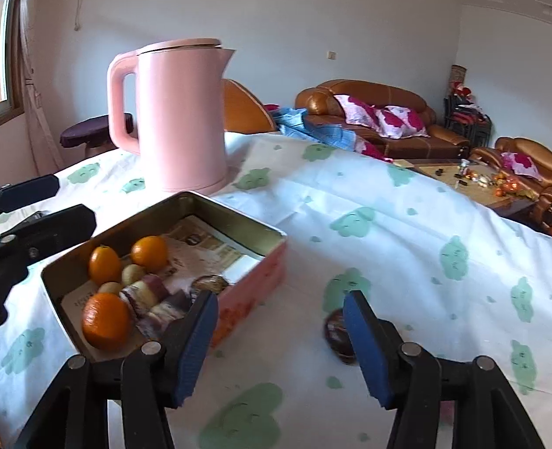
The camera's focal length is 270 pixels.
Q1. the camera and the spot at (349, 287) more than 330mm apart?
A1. no

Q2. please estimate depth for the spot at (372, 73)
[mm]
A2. 2730

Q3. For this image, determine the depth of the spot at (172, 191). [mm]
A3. 370

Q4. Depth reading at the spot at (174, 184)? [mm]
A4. 366

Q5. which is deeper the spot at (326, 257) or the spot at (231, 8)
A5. spot at (231, 8)

